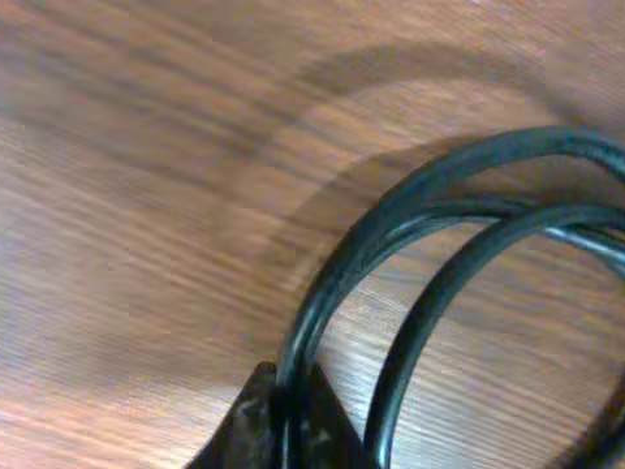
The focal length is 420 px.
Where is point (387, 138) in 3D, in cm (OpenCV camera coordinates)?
(1.8, -2.3, 10.1)

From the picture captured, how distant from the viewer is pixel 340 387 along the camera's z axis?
0.106 metres

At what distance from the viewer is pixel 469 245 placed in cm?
10.2

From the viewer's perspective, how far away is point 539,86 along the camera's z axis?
0.107 meters

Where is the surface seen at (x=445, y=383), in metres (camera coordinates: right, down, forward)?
(0.035, 0.039, 0.112)

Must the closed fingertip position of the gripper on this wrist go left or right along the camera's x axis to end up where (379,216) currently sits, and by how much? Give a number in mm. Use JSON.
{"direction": "right", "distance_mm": 20}

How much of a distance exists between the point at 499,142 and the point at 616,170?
34 mm

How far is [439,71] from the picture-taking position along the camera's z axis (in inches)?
3.98

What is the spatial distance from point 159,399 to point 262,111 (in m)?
0.070

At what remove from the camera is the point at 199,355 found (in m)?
0.098

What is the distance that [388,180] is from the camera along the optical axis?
0.102 metres

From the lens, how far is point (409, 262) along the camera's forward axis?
0.105 m

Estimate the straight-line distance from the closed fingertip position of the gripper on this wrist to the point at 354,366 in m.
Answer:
0.019

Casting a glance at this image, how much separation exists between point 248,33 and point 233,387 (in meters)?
0.081

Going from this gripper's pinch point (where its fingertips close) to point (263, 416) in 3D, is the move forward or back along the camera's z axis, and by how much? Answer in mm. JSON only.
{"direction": "back", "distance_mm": 26}

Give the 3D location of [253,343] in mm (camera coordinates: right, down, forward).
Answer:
(-14, 26, 100)

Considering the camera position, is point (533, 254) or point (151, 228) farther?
point (533, 254)

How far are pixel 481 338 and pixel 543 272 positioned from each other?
0.079ft

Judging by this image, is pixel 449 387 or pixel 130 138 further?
pixel 449 387

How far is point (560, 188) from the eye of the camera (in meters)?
0.112

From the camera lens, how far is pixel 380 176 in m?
0.101

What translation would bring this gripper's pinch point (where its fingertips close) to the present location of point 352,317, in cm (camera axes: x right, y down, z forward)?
(1.4, -1.4, 0.9)

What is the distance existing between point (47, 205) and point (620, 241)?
0.446ft

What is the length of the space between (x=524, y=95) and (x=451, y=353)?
6.8cm
